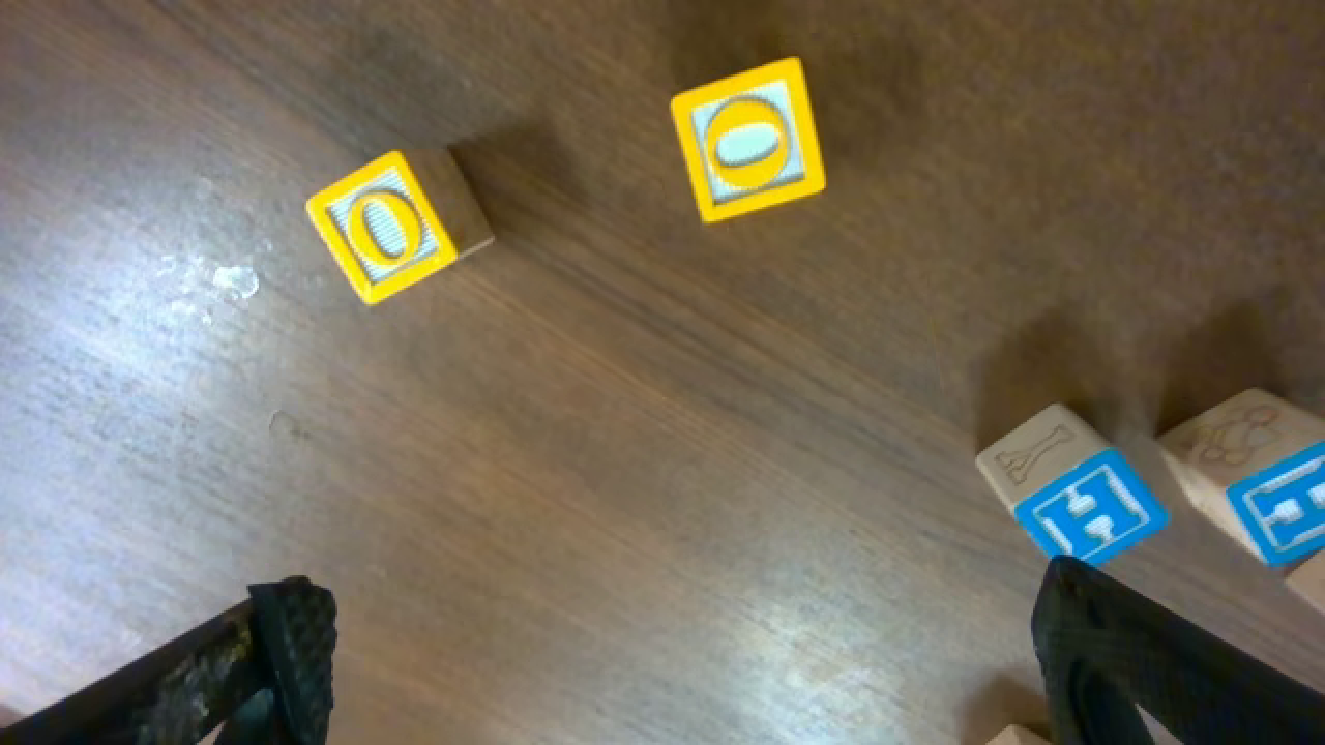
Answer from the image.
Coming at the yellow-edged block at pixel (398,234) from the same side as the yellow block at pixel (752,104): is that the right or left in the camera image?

Right.

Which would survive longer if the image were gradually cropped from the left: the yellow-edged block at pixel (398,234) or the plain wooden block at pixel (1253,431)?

The plain wooden block.

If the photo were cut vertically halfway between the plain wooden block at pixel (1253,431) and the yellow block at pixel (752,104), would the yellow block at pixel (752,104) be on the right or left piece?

Left.

